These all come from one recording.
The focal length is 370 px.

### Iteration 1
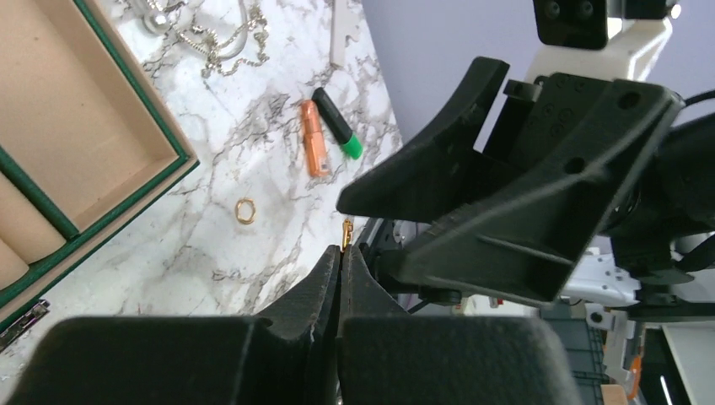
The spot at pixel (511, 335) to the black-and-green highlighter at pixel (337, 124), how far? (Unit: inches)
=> Approx. 17.1in.

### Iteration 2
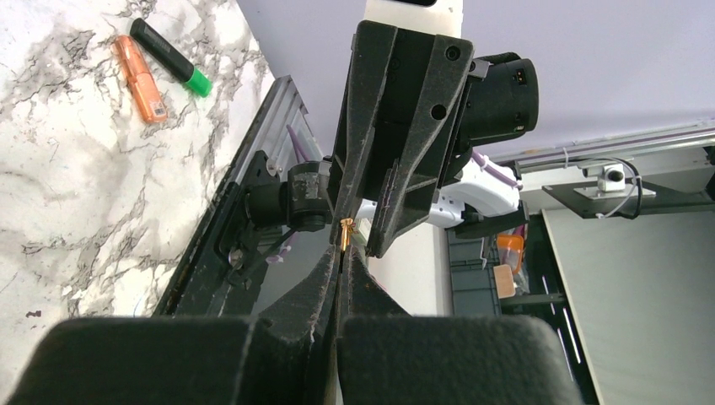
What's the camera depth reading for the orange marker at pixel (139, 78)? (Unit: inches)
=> Approx. 14.3in.
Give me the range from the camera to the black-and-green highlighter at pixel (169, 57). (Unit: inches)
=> Approx. 15.9in.
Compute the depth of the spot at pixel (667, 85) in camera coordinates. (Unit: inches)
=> Approx. 25.2in.

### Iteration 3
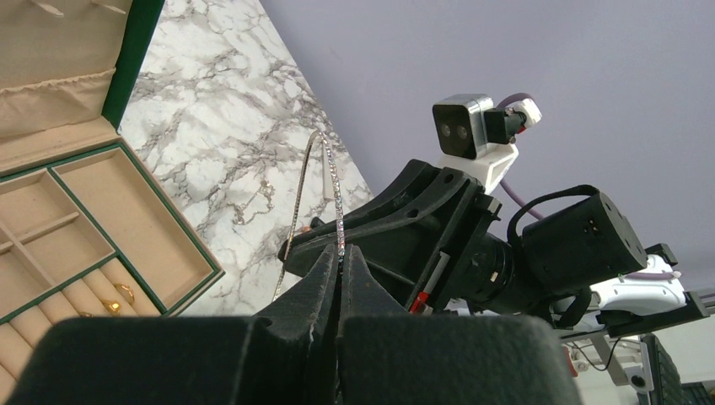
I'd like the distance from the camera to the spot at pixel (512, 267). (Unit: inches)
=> Approx. 10.0in.
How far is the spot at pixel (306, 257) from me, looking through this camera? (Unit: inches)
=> Approx. 8.2in.

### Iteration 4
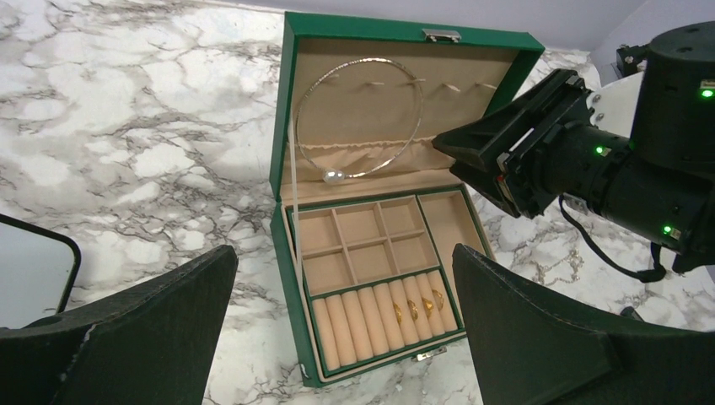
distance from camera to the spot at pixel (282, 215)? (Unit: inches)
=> Approx. 13.7in.
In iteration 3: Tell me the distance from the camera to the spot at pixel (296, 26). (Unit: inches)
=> Approx. 31.5in.
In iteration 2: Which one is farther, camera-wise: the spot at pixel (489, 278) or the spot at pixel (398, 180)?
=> The spot at pixel (489, 278).
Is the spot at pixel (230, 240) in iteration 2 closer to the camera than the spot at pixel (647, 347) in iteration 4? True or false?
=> False.
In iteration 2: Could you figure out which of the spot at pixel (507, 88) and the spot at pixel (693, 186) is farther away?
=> The spot at pixel (693, 186).
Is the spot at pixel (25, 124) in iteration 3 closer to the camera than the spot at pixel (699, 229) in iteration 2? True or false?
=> True.
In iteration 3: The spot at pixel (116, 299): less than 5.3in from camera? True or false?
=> False.
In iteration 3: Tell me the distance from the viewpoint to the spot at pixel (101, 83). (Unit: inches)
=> Approx. 11.9in.
